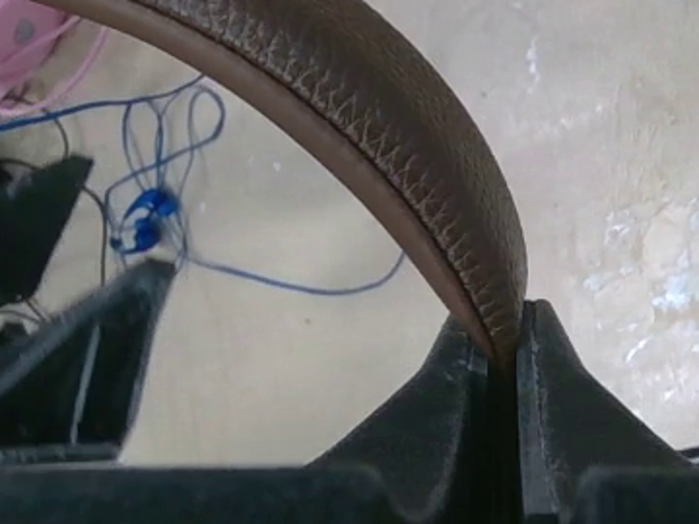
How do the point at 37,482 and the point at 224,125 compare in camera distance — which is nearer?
the point at 37,482

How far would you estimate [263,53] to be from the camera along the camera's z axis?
0.346 feet

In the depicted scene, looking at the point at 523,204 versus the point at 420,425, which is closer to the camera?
the point at 420,425

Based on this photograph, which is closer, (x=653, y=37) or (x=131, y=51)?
(x=653, y=37)

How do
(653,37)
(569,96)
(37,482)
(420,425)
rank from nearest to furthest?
(37,482) < (420,425) < (653,37) < (569,96)

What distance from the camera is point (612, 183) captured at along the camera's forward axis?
0.441 meters

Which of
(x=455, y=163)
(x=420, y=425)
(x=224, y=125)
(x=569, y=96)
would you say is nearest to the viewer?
(x=420, y=425)

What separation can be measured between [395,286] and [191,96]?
19.1cm

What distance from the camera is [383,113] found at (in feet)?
0.353

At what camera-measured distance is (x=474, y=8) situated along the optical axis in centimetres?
46.3

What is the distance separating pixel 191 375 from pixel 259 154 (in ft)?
0.583

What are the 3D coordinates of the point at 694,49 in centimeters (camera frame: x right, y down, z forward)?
(17.4, -10.8, 40.2)

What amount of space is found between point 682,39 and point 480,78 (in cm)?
11.6

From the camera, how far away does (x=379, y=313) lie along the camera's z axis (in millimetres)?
542

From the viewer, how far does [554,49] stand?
443mm

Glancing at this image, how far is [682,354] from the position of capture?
439 millimetres

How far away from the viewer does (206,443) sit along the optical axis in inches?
25.32

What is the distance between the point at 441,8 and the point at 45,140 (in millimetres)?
340

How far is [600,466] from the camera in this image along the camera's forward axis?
7.6 cm

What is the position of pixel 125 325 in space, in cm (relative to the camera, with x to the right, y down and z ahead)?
(-8.6, 2.5, 35.8)

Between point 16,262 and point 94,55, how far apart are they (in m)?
0.234

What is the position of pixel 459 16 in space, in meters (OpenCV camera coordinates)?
(0.062, -0.139, 0.469)
